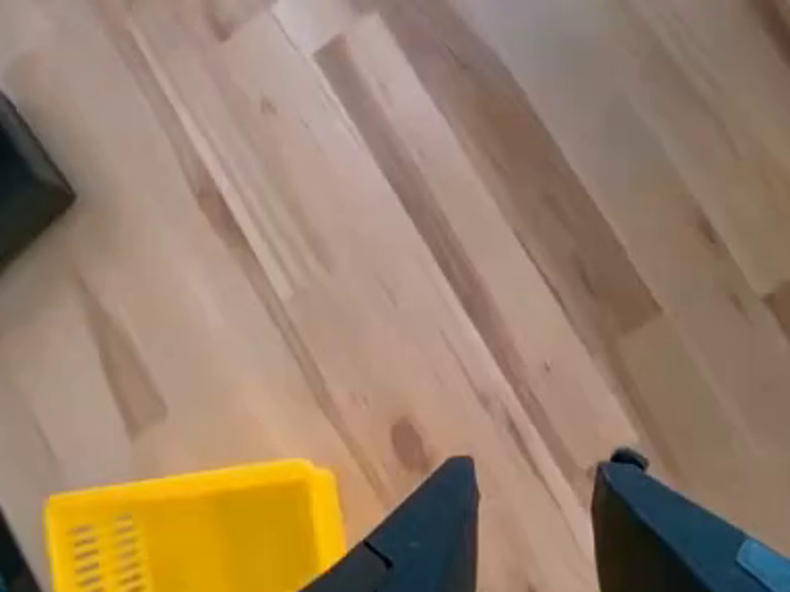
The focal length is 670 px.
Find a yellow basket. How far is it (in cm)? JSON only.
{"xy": [184, 549], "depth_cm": 38.8}
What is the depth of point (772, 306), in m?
0.337
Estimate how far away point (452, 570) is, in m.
0.069
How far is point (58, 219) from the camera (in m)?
0.408
